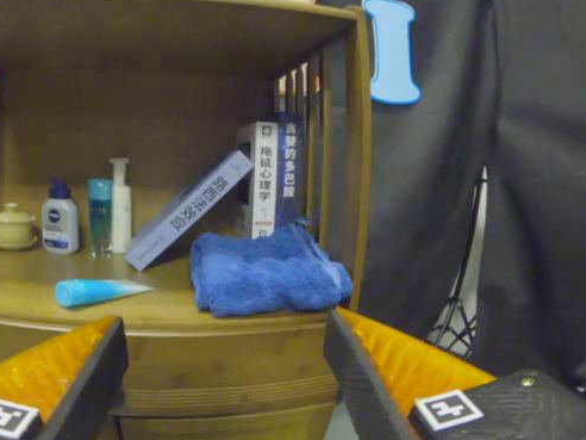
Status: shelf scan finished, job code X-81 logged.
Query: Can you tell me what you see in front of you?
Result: I see a wooden cabinet shelf holding books, a folded cloth, some bottles, a tube and a small lidded pot, with dark fabric hanging to the right and my gripper's fingers in the foreground.
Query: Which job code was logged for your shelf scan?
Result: The job code logged was X-81.
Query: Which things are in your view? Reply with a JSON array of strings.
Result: ["wooden cabinet", "books", "blue towel", "blue and white tube", "white pump bottle", "teal tube", "bottle with a dark blue cap", "small lidded pot", "dark fabric", "gripper fingers"]
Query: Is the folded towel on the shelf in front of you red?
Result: No, it's blue.
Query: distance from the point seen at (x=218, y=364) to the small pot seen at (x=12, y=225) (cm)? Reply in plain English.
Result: It comes to 41.6 centimetres.
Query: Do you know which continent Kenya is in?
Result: Africa
